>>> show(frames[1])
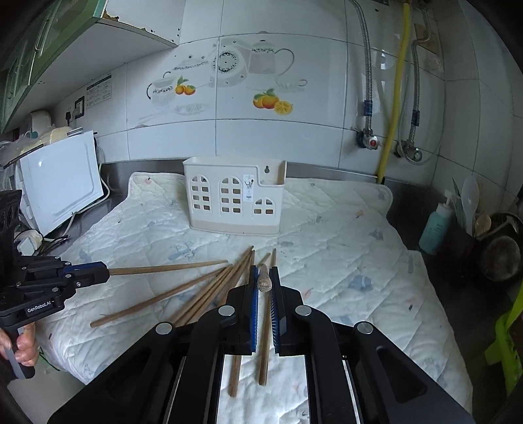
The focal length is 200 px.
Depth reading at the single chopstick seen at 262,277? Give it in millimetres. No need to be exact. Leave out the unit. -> 110
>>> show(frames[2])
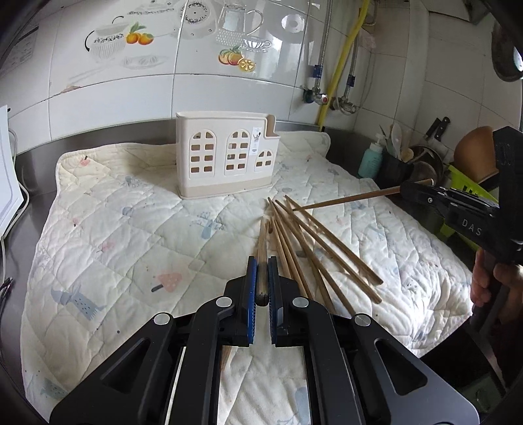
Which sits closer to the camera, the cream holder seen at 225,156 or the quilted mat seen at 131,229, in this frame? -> quilted mat
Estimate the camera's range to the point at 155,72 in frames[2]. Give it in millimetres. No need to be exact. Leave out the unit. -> 316
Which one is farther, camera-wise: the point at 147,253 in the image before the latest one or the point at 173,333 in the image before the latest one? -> point at 147,253 in the image before the latest one
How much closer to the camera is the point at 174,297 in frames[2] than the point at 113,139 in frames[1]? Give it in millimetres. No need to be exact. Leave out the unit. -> 351
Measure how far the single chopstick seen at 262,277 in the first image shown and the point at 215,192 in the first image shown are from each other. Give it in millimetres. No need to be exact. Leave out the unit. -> 286
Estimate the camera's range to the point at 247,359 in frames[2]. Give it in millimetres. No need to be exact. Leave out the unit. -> 144
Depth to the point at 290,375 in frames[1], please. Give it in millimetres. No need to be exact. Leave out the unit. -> 166
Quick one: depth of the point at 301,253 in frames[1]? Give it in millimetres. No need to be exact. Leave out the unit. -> 357
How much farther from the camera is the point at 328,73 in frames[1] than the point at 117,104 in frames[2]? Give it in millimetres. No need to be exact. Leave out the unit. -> 63
